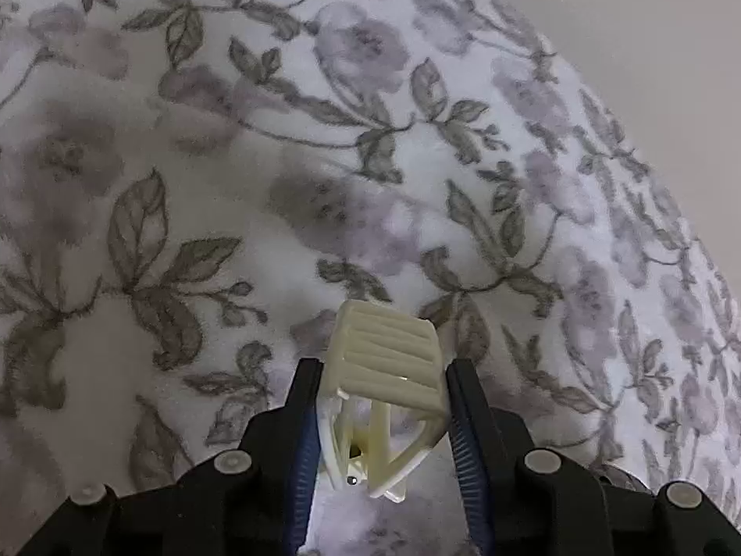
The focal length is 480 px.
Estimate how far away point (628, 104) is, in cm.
37.7
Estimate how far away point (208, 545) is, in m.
0.06
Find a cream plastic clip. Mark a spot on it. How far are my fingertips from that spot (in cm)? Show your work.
Where the fingertips would meet: pixel (379, 376), depth ≈ 13.1 cm
Cream plastic clip: pixel (384, 357), depth ≈ 12.1 cm
Forward = object depth - fingertip depth = 12.1 - 13.1 = -1.0 cm
Right of the fingertips ≈ 0.1 cm
Down from the fingertips ≈ -0.8 cm
Straight-line distance = √(forward² + right² + down²) = √((-1.0)² + 0.1² + (-0.8)²) = 1.3 cm
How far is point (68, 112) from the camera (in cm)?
17.3
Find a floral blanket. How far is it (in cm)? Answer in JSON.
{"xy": [119, 86], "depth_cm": 18.8}
